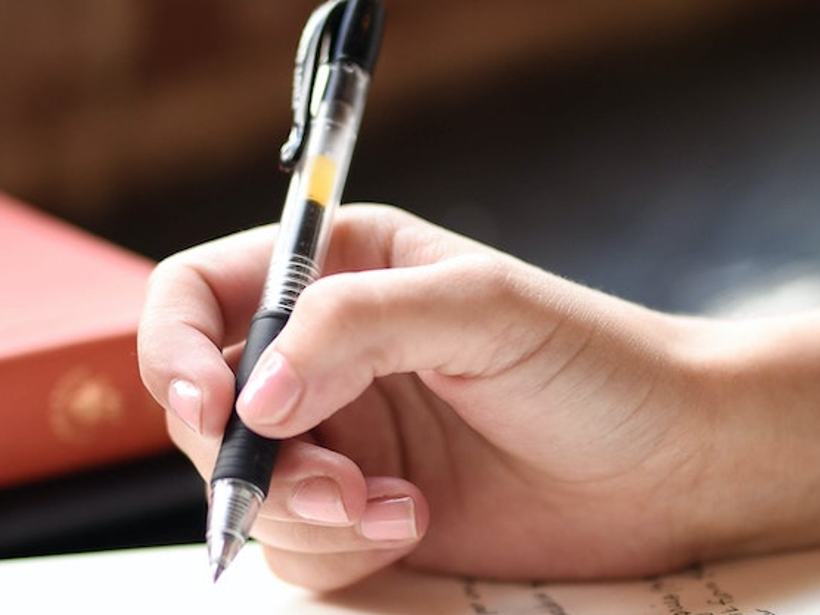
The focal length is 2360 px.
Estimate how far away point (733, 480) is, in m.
0.533
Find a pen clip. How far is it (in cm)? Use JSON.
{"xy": [311, 62], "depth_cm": 54.7}
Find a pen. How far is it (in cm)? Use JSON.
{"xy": [301, 236], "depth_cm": 52.9}
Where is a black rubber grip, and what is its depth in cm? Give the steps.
Location: (241, 437)
Opposite edges: (242, 480), (264, 310)
Apparent size = sqrt((264 - 242)^2 + (480 - 310)^2) = 171 px
Real size: about 3.6 cm
Distance = focal length * real size / apparent size = 2360 * 3.6 / 171 = 49.7 cm
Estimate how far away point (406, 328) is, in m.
0.487
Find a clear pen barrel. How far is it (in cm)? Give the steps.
Location: (316, 186)
Opposite edges: (280, 310), (351, 64)
Apparent size = sqrt((351 - 280)^2 + (310 - 64)^2) = 256 px
Real size: about 5.8 cm
Distance = focal length * real size / apparent size = 2360 * 5.8 / 256 = 53.5 cm
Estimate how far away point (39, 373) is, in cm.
56.1
